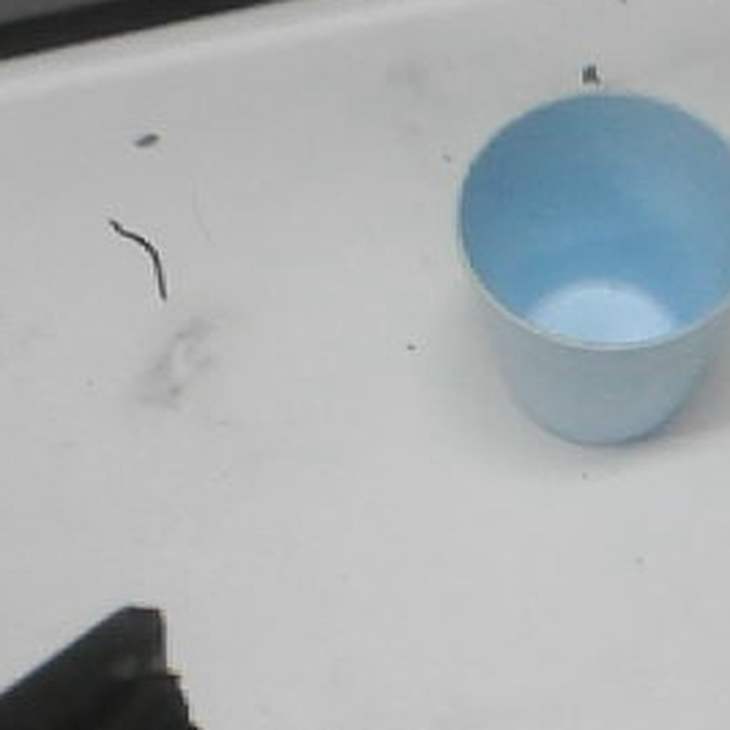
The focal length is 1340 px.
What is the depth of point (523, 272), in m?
0.390
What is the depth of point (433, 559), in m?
0.374
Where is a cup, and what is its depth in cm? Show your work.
Pixel: (605, 211)
Endpoints: (568, 99), (673, 413)
Size in pixels = sqrt((673 - 568)^2 + (413 - 99)^2) = 331 px
Physical size: about 8.9 cm
Depth = focal length * physical size / size in pixels = 1340 * 8.9 / 331 = 36.0 cm
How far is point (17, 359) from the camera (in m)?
0.400
